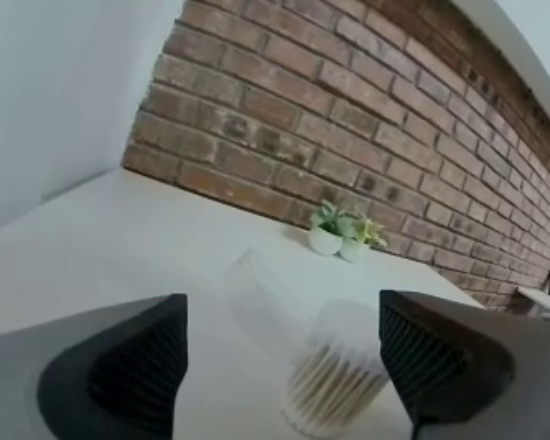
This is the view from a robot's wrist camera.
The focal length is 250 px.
Which is closer to the camera if you compare the lid at (256, 285) and the spot at (198, 134)? Format: JSON
Answer: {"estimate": "lid at (256, 285)"}
How far is the spot at (412, 135) from me, looking through this camera? Give it in millimetres. Format: JSON
Answer: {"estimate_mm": 527}
Distance of the spot at (157, 351) from the lens? Give it in millimetres. Format: JSON
Answer: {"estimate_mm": 69}
Tell me the distance between the lid at (256, 285) and the spot at (412, 135). Give it in millimetres. Format: JSON
Answer: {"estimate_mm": 508}
Distance from the spot at (331, 201) to the spot at (157, 351)? Give it in millimetres. Format: JSON
Answer: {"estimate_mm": 500}
What distance is the spot at (480, 30) from the camera at? Give it in millimetres. Format: JSON
Answer: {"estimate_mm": 437}
